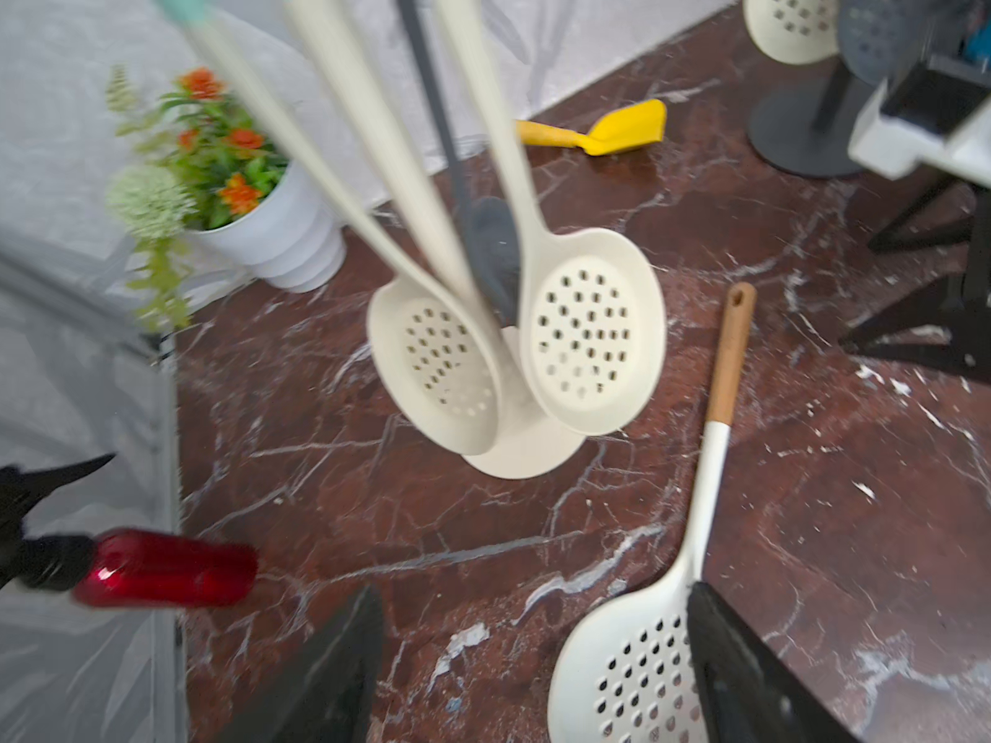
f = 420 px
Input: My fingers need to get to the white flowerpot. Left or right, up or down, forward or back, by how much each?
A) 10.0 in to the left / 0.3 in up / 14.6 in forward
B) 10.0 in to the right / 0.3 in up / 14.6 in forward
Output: A
